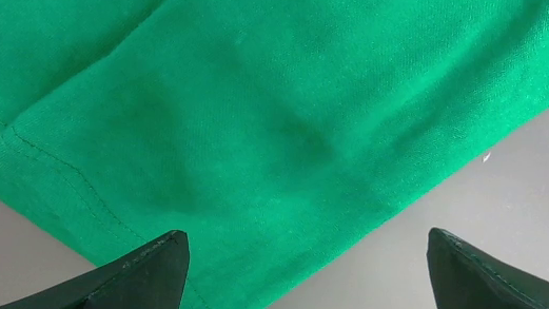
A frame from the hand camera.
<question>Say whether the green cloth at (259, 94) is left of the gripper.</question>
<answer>Yes</answer>
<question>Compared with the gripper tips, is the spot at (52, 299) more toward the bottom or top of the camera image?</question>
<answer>Bottom</answer>
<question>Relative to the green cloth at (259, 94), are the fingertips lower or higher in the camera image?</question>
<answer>Lower</answer>
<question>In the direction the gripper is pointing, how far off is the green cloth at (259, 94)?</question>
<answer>3.8cm</answer>
